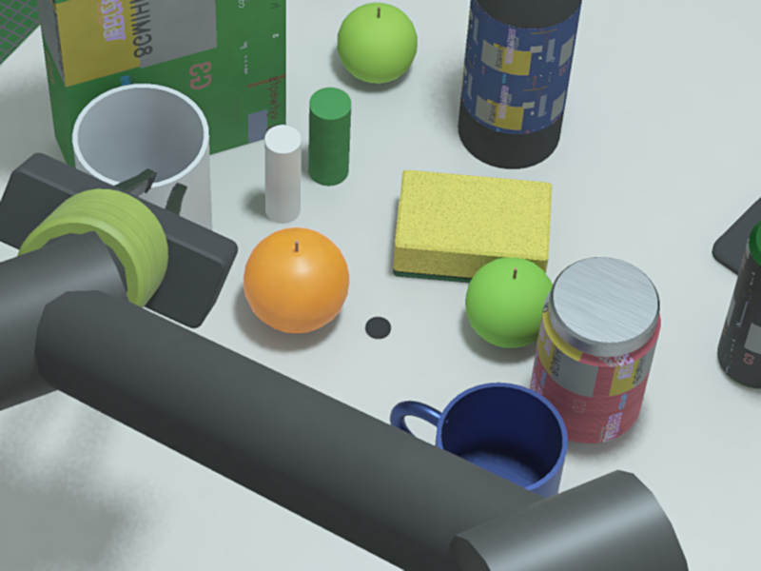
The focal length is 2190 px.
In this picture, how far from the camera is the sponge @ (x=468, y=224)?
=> 1.52 metres
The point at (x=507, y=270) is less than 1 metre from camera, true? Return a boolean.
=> false
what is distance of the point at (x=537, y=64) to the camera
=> 1.50 metres
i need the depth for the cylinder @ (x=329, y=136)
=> 1.53 metres
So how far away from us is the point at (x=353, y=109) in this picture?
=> 1.62 metres
